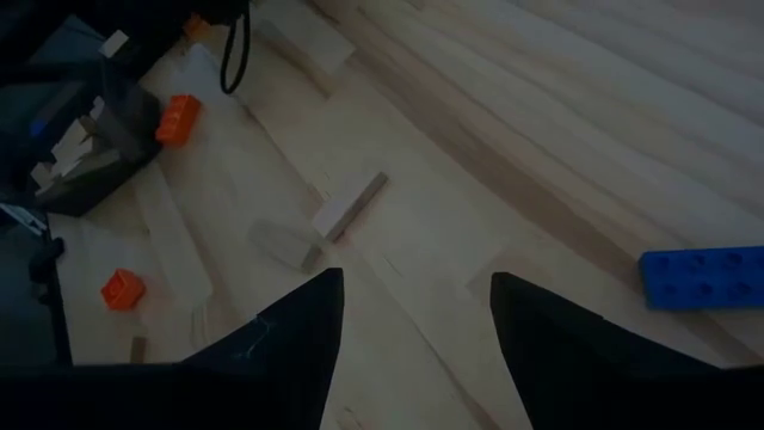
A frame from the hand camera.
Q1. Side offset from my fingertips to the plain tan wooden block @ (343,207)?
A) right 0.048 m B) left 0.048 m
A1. B)

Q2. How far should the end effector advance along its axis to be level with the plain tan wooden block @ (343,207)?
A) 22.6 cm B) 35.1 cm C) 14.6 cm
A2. A)

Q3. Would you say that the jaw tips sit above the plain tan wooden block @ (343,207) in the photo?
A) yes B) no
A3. B)

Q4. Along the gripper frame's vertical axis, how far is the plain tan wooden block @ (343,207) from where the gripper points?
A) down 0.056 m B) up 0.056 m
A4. A)

